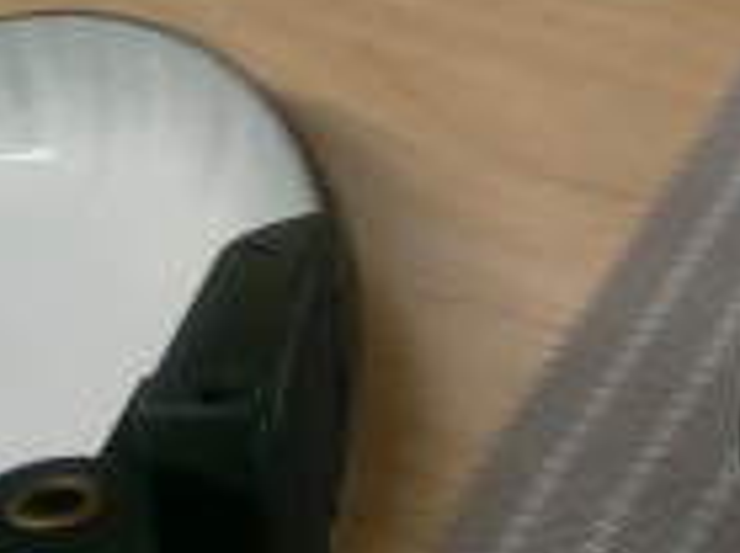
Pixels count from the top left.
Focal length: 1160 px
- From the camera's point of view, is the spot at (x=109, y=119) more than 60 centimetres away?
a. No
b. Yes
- a. No
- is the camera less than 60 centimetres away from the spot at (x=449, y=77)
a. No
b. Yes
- b. Yes
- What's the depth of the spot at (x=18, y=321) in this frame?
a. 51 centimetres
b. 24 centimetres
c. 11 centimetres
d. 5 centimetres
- b. 24 centimetres
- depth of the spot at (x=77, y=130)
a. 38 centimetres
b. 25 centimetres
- b. 25 centimetres
